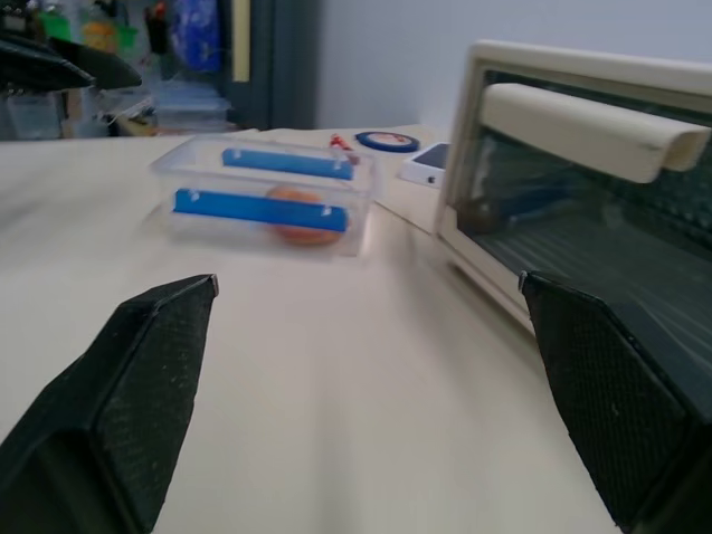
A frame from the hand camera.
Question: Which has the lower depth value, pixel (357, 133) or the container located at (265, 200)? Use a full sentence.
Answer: Measured from the camera, the closer of pixel (357, 133) and the container located at (265, 200) is the container located at (265, 200).

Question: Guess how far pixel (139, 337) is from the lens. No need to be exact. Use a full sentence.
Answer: Pixel (139, 337) is at a depth of 3 inches.

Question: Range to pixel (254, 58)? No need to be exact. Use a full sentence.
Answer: The camera is separated from pixel (254, 58) by 44 inches.

